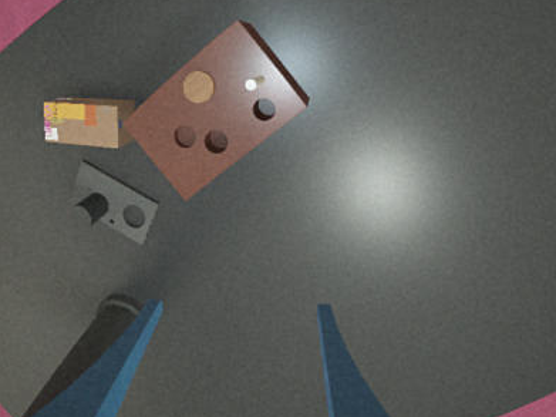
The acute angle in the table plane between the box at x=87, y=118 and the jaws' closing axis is 5°.
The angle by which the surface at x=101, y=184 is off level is 1°.
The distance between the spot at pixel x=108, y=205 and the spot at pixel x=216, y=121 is 218 mm.
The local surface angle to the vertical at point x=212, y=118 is 90°.
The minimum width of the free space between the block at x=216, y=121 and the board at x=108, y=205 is 67 mm.
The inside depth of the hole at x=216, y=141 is 23 mm.
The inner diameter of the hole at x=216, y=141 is 24 mm.
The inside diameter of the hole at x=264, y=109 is 22 mm.
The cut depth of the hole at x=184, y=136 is 11 mm.
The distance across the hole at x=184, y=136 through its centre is 24 mm.
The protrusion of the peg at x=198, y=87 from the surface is 7 mm.
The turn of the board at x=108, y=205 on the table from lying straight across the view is 27°.
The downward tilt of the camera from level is 67°.
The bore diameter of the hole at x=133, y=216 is 33 mm.
